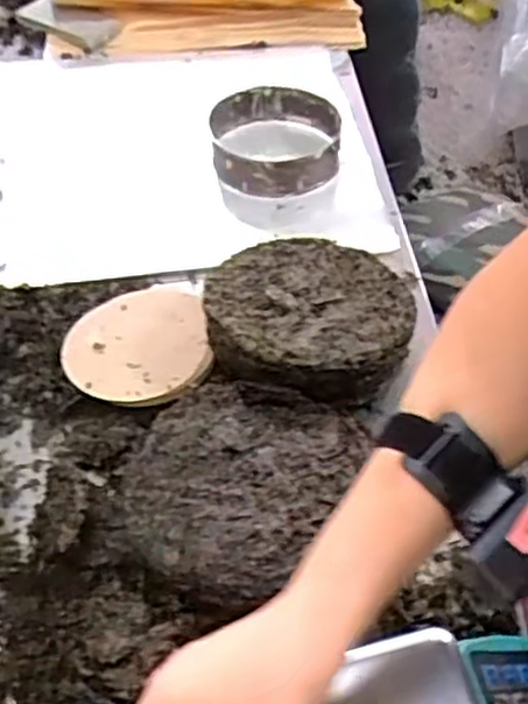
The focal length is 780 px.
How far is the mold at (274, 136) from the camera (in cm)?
105.5
